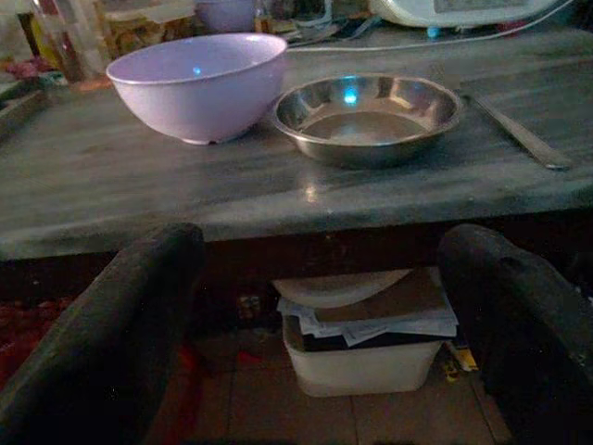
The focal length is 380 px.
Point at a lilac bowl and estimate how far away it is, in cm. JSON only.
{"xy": [198, 90], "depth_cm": 25.9}
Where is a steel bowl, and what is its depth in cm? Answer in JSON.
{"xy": [367, 120], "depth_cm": 32.2}
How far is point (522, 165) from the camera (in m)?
0.254
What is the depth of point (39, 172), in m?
0.325
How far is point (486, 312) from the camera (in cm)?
7.8
